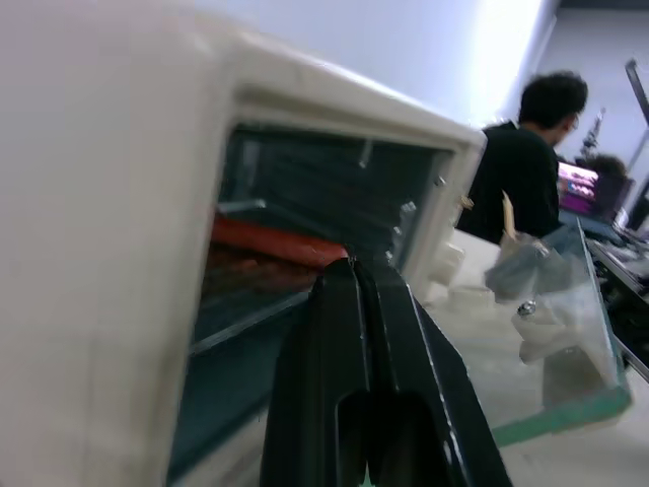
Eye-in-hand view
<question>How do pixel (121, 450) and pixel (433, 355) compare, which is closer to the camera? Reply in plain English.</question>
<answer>Pixel (433, 355), I think.</answer>
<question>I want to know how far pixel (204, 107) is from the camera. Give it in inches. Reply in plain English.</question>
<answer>Roughly 3.3 in.</answer>
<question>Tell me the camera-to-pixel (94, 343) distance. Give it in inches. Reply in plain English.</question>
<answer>About 4.0 in from the camera.</answer>
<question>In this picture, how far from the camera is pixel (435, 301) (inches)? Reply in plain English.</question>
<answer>The camera is 17.0 in from pixel (435, 301).</answer>
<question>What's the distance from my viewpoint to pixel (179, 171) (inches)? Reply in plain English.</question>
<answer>Looks like 3.5 in.</answer>
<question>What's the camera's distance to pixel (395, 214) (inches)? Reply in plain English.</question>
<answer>Estimated at 14.0 in.</answer>
